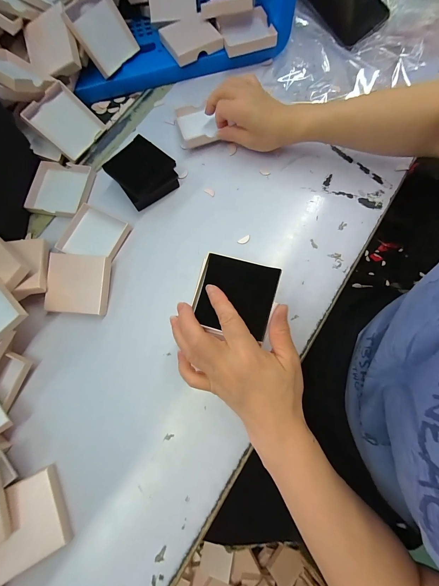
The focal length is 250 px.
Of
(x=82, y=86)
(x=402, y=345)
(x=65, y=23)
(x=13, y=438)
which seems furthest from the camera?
(x=82, y=86)

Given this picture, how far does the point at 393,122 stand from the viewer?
0.971ft

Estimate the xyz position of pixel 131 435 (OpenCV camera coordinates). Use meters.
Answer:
(-0.100, 0.163, 0.288)

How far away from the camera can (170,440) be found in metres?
0.285

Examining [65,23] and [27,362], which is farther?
[65,23]

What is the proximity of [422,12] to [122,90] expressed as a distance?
50.1 cm

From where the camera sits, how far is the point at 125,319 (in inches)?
13.12

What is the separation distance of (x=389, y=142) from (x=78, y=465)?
1.753 feet

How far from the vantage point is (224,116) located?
0.337m

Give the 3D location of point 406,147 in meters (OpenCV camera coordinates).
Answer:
(0.234, -0.182, 0.310)

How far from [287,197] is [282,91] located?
7.96 inches

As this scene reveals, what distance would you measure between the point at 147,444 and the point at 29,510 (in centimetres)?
12.6

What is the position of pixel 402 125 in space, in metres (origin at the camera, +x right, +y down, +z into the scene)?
(0.218, -0.199, 0.294)

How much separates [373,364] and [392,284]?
564 millimetres

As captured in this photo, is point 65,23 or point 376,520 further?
point 65,23

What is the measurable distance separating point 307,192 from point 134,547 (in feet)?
1.548

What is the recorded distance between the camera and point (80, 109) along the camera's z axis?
0.382 m

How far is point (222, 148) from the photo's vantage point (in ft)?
1.252

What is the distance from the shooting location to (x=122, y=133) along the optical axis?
398 millimetres

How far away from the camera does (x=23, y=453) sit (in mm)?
287

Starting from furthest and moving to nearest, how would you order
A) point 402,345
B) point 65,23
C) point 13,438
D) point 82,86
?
point 82,86 → point 65,23 → point 13,438 → point 402,345

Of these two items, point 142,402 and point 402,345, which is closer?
point 402,345

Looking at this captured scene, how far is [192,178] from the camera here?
0.373 m
